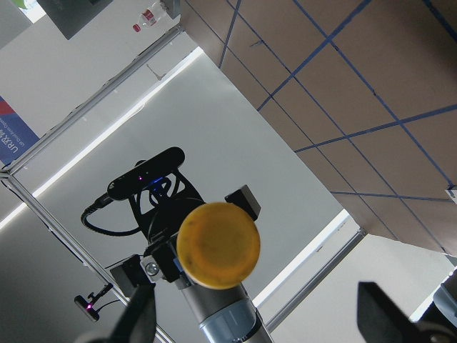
The side offset from the fingertips to the yellow button works out to 17 mm left.
Seen from the wrist camera, the yellow button sits off the gripper axis vertically, at 29 mm up.
Judging by eye, the yellow button is 152 mm from the camera.
